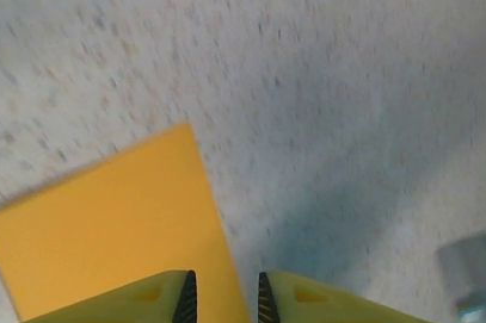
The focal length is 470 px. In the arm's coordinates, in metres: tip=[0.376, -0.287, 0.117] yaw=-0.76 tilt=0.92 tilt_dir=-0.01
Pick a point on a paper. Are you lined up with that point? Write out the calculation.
Paper: at (108, 209)
Going straight down, the gripper lands at: (29, 237)
Error right in the picture ≈ 0.032 m
Error up in the picture ≈ 0.008 m
Picture right, in the arm's axes = (cos(yaw), sin(yaw)) = (cos(-0.76), sin(-0.76)) = (0.725, -0.689)
Picture up, in the arm's axes = (-sin(yaw), cos(yaw)) = (0.689, 0.725)
Move = error right × picture right + error up × picture up = 0.032 × (0.725, -0.689) + 0.008 × (0.689, 0.725) = (0.029, -0.016) m
New position = tip + move = (0.376, -0.287) + (0.029, -0.016) = (0.405, -0.303) m
Distance to move = √(0.029² + (-0.016)²) = 0.033 m
Lined up (within 0.02 m)? 0.033 ≥ 0.02, so no
